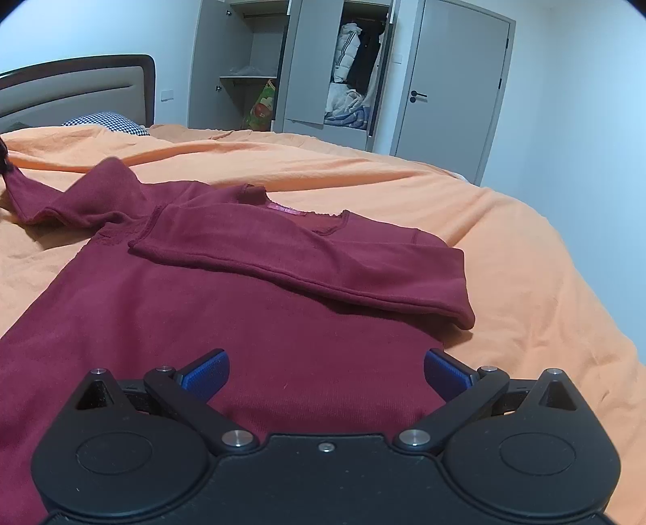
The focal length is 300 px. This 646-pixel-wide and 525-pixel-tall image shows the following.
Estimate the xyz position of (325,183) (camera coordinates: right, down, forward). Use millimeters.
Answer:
(-6, -164, 513)

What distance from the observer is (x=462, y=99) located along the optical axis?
6.490 ft

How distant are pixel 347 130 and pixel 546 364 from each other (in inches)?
98.39

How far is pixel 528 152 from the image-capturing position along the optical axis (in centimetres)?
193.9

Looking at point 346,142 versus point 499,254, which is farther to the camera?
point 346,142

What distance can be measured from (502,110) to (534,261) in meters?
2.326

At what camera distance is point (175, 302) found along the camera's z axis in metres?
0.200

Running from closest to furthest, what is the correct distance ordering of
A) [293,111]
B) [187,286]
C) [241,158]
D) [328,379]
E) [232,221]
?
1. [328,379]
2. [187,286]
3. [232,221]
4. [241,158]
5. [293,111]

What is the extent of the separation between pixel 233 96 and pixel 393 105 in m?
1.644

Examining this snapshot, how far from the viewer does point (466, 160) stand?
2.247 m

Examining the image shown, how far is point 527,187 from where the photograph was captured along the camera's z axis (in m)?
1.947

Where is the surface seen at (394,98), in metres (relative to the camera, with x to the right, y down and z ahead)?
(0.542, -1.473, 2.135)

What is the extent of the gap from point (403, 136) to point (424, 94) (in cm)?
41.7

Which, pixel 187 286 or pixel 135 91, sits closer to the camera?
pixel 187 286

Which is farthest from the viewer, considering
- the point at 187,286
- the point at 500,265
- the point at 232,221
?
the point at 500,265

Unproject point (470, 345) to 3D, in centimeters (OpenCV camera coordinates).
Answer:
(12.0, 5.8, 23.0)

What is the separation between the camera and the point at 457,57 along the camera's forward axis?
5.835 feet

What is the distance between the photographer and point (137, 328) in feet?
0.573

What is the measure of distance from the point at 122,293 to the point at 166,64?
8.150ft

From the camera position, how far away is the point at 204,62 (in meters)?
2.018

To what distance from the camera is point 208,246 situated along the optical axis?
26.3 cm

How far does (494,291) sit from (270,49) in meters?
3.302

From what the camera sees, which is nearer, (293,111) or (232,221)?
(232,221)
